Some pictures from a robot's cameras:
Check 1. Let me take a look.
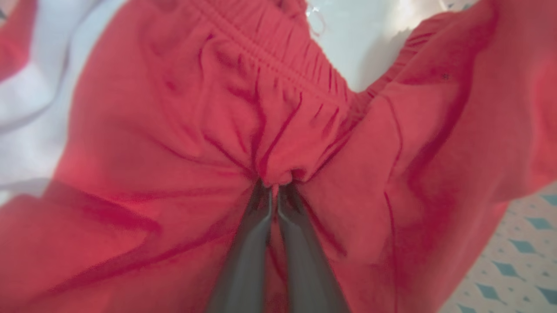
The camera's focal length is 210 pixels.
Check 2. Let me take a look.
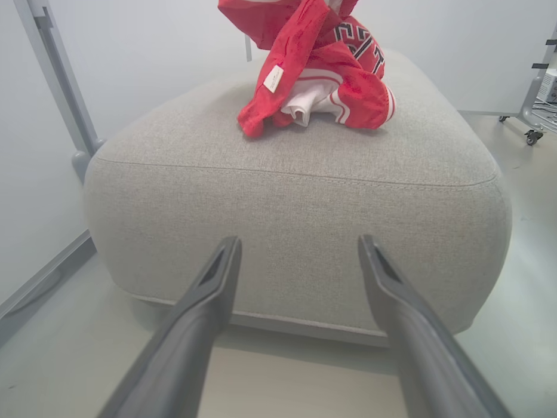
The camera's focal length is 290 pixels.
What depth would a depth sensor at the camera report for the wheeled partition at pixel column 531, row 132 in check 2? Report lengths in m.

1.135

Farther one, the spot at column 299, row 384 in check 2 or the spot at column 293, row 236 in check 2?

spot at column 299, row 384 in check 2

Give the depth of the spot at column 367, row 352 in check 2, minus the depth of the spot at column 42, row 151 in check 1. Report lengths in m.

0.408

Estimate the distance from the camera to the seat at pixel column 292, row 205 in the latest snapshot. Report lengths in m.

0.316

